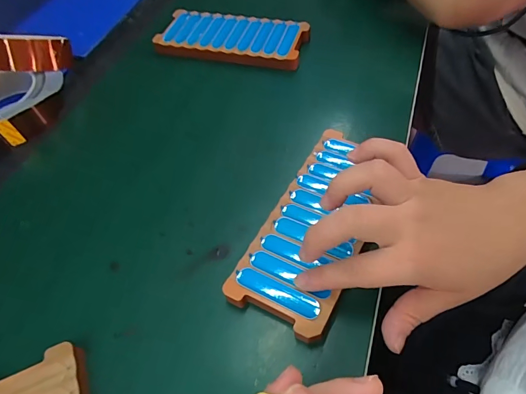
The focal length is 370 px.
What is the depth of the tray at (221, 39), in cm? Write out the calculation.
Endpoints: (155, 34), (300, 49)
Physical span ≈ 17.7 cm
Span in the image = √((300 - 155)² + (49 - 34)²) = 146 px
Depth = focal length × physical span / span in the image = 370 × 17.7 / 146 = 44.9 cm
